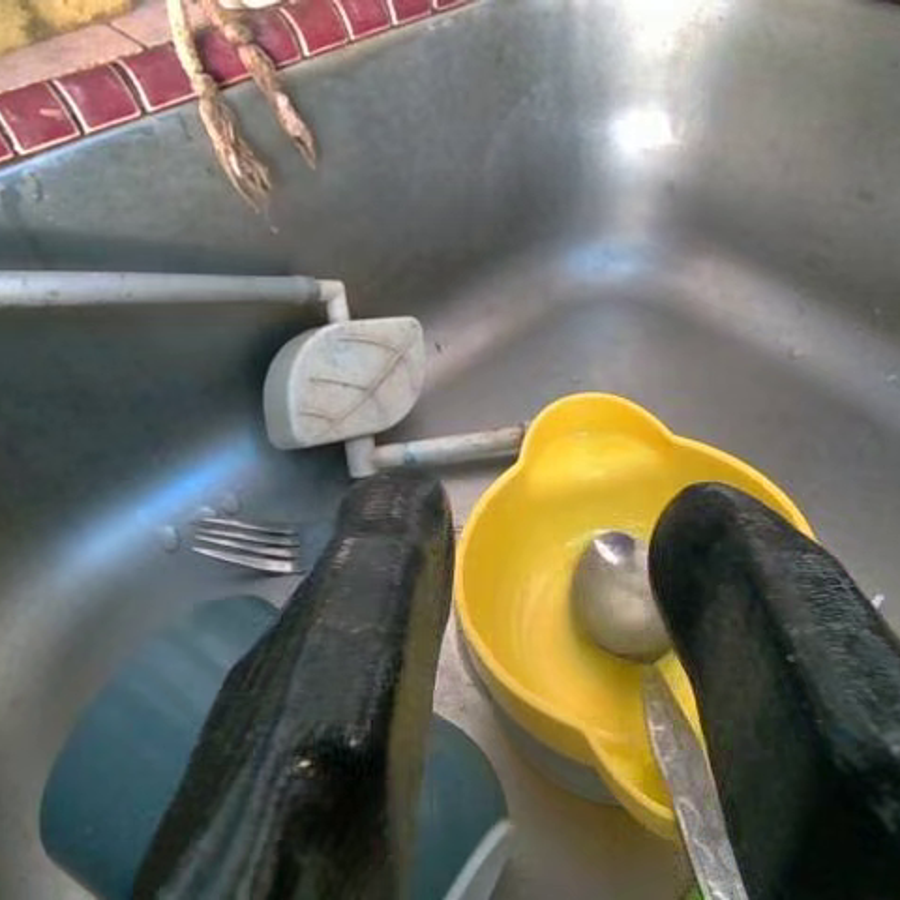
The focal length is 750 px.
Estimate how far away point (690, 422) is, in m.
0.34
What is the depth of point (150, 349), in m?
0.27
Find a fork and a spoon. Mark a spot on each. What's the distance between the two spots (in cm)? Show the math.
Fork: at (252, 544), depth ≈ 29.5 cm
Spoon: at (623, 600), depth ≈ 24.3 cm
Difference in the image plane ≈ 13.7 cm
Depth difference = 29.5 − 24.3 = 5.2 cm
Total distance = √(difference in the image plane² + depth difference²) = √(13.7² + 5.2²) = 14.7 cm
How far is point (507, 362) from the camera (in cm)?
37.0
